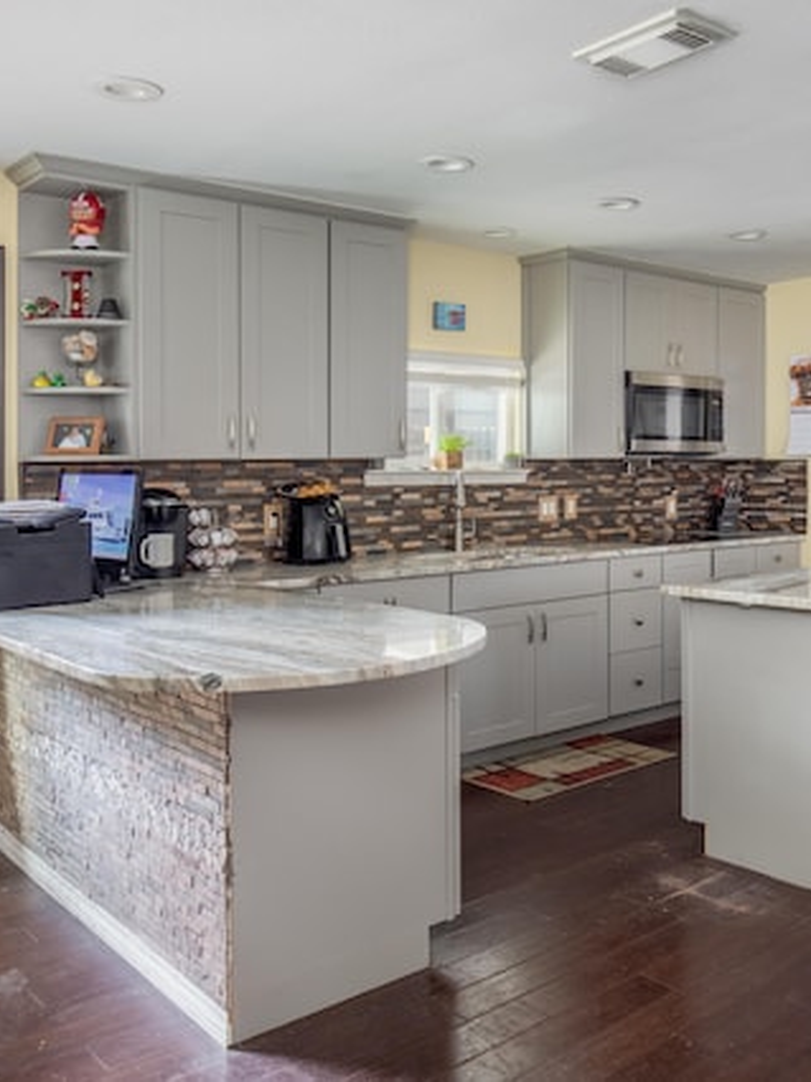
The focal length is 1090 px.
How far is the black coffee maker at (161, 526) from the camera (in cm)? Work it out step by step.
Endpoints: (167, 488), (158, 577)
True size: about 32.2 cm
Size in the image = sqrt((167 - 158)^2 + (577 - 488)^2) = 89 px
Depth = focal length * true size / size in the image = 1090 * 32.2 / 89 = 394.4 cm
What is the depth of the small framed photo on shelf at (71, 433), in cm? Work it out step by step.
Endpoints: (46, 435), (106, 435)
True size: about 21.6 cm
Size in the image = 106 - 46 = 60 px
Depth = focal length * true size / size in the image = 1090 * 21.6 / 60 = 392.4 cm
